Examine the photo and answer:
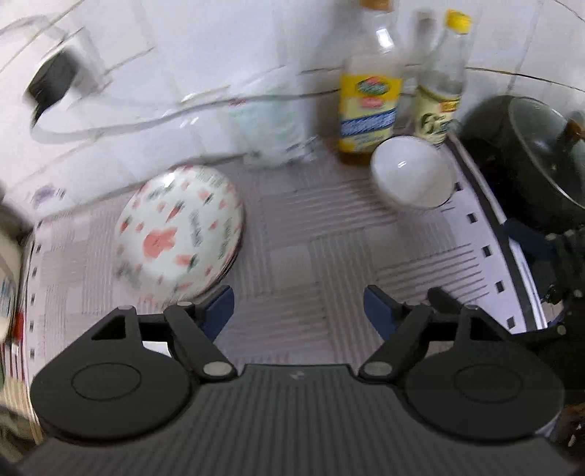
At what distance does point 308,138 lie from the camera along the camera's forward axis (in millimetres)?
388

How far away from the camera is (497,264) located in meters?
0.322

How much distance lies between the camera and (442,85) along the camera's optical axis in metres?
0.281

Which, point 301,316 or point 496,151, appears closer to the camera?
point 301,316

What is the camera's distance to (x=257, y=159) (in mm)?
383

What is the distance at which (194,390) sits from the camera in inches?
2.17

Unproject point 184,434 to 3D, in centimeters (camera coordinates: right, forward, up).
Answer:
(-2.2, 4.1, -3.8)

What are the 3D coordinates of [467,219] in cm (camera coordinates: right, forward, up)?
(25.0, 35.6, 2.9)

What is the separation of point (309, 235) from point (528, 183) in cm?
35.1

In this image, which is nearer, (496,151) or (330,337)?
(330,337)

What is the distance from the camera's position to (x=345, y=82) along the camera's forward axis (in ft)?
0.941

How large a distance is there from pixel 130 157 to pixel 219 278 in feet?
0.845

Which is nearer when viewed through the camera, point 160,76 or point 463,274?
point 160,76

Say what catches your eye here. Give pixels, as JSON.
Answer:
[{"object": "pot", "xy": [530, 157]}]

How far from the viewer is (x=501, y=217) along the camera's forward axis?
352 millimetres

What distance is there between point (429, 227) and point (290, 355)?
0.249 meters

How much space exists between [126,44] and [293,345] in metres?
0.408

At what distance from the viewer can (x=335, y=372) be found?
0.062m
